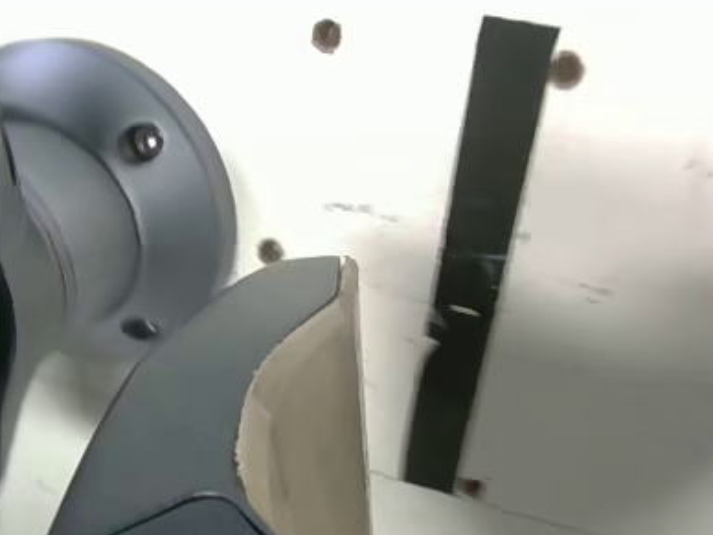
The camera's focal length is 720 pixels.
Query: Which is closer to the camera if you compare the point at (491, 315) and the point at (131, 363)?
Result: point at (491, 315)
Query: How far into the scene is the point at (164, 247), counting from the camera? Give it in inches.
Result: 8.6
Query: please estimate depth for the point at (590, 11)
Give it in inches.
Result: 7.3
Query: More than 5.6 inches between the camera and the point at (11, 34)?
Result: yes
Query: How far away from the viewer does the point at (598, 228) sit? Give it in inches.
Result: 7.9
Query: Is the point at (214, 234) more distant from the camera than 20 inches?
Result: no
